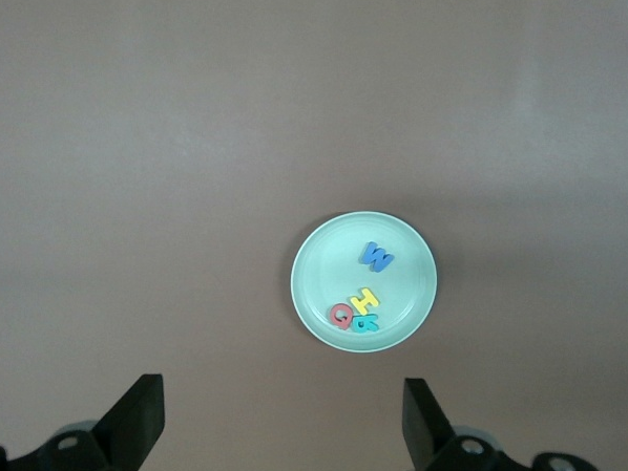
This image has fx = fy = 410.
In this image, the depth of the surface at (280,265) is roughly 57.9 cm.
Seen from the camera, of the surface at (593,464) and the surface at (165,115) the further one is the surface at (593,464).
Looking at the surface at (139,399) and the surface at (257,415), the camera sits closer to the surface at (139,399).
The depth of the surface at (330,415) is 61.6 cm.
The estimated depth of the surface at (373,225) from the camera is 56.6 cm.
